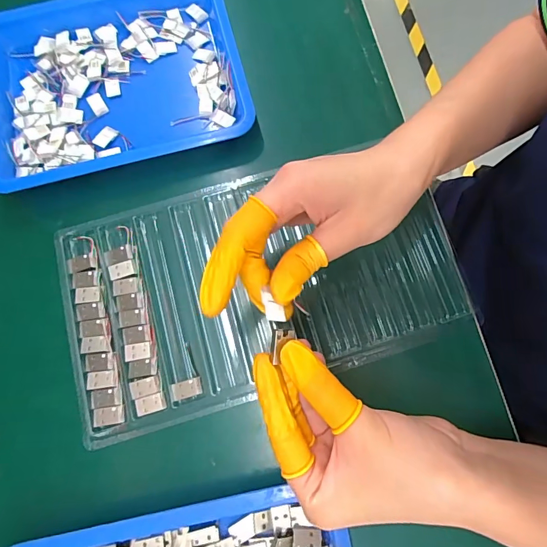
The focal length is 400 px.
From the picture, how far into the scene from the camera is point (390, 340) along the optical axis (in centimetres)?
29.2

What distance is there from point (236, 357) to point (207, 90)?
0.222m

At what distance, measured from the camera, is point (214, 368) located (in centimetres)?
29.5

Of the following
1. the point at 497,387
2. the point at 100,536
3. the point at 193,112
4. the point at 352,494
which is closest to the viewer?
the point at 352,494

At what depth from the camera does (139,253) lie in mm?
313

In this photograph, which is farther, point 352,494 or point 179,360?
point 179,360

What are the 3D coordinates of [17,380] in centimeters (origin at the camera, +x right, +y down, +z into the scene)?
(-18.5, 7.6, 30.4)

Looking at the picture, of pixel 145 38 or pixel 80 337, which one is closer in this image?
pixel 80 337

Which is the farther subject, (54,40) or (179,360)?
(54,40)

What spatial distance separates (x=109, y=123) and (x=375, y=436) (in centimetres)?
31.3

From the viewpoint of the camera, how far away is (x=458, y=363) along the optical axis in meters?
0.298

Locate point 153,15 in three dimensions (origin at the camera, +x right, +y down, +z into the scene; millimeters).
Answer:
(-110, -238, 356)

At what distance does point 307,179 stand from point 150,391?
0.622ft

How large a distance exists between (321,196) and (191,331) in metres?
0.153

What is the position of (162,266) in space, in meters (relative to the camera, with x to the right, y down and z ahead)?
(-0.085, -0.006, 0.312)

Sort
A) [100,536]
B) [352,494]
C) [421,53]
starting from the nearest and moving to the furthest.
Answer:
[352,494] < [100,536] < [421,53]

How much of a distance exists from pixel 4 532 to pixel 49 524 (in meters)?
0.029

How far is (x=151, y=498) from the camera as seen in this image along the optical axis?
26.8 cm

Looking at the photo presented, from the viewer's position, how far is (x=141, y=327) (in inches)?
11.83

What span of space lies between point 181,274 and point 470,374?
228mm

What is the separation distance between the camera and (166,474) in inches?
10.93

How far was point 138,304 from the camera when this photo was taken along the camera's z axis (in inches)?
11.91

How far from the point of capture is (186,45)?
351 millimetres
